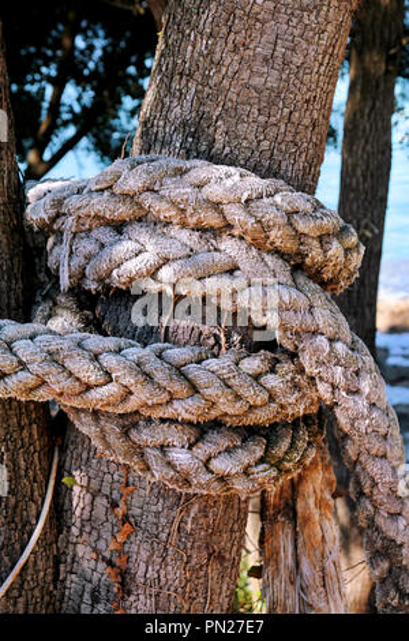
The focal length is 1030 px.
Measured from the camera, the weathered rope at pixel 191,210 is 39.2in away.
